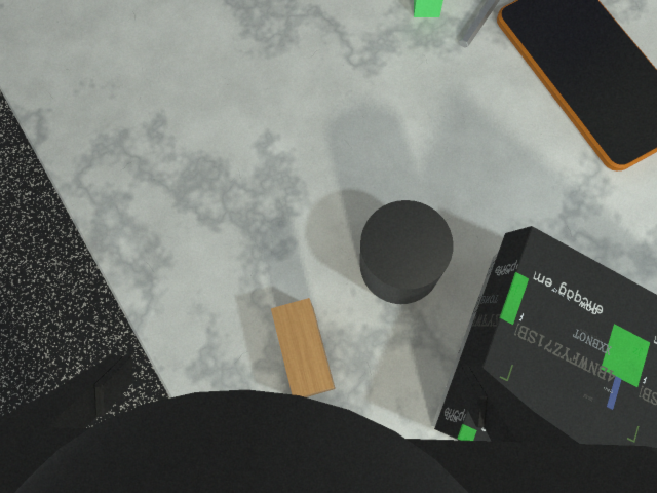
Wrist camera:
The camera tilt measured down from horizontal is 74°.
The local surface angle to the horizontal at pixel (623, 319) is 20°.
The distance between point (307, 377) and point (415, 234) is 10.8 centimetres.
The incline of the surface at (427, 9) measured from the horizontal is 90°.
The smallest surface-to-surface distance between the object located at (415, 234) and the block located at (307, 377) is 3.9 centimetres.
